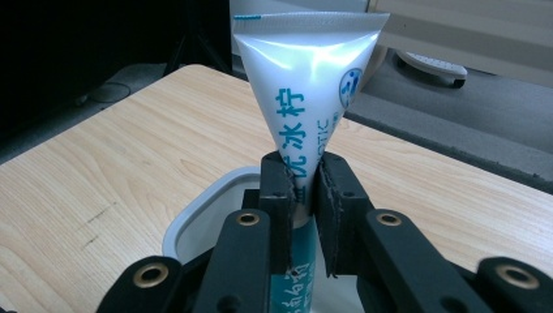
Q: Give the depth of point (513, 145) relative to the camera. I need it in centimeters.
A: 125.8 centimeters
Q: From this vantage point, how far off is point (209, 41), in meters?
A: 1.352 meters
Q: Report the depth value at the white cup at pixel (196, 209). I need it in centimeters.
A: 14.8 centimeters
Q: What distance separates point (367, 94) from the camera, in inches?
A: 59.8 inches
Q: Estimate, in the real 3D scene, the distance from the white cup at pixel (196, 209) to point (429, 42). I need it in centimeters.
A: 125.9 centimeters
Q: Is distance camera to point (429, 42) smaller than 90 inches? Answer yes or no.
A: yes
